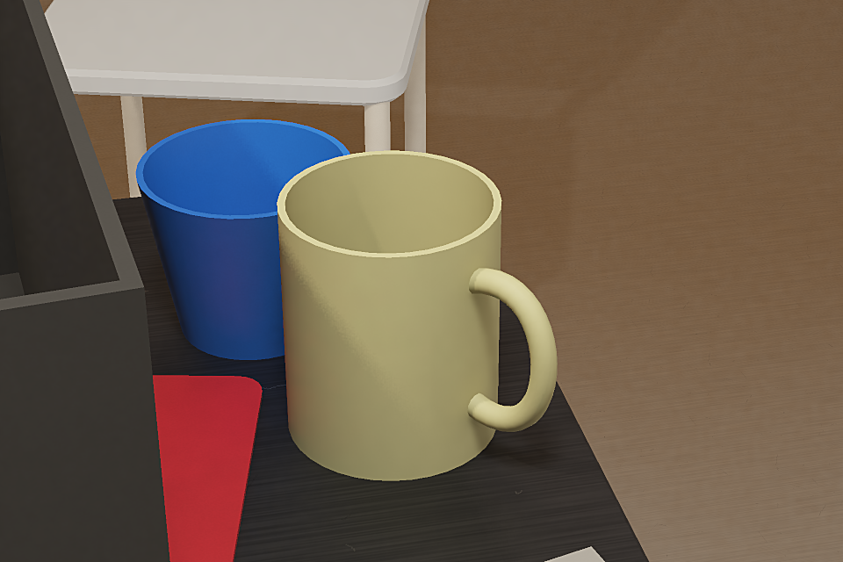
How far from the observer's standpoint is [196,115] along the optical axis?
3.00m

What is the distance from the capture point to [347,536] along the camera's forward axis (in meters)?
0.70

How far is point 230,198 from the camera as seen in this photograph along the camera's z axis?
844 mm

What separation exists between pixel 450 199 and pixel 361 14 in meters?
1.44

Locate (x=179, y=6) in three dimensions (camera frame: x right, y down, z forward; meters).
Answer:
(-0.283, -0.321, 2.193)

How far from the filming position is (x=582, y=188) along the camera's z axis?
277.8cm

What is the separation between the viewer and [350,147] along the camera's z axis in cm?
289.8

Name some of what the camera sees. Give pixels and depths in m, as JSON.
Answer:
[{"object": "cup", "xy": [226, 250], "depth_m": 0.769}]

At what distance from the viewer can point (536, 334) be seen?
0.69 metres

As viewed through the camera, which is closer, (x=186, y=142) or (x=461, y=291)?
(x=461, y=291)

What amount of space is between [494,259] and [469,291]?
0.062ft

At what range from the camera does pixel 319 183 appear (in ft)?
2.45

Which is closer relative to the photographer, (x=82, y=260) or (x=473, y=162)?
(x=82, y=260)

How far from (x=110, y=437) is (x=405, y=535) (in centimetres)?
26.9

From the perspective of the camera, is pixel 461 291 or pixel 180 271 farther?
pixel 180 271

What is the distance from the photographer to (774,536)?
207.4 cm

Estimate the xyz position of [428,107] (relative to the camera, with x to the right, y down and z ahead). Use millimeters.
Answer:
(11, -279, 3018)
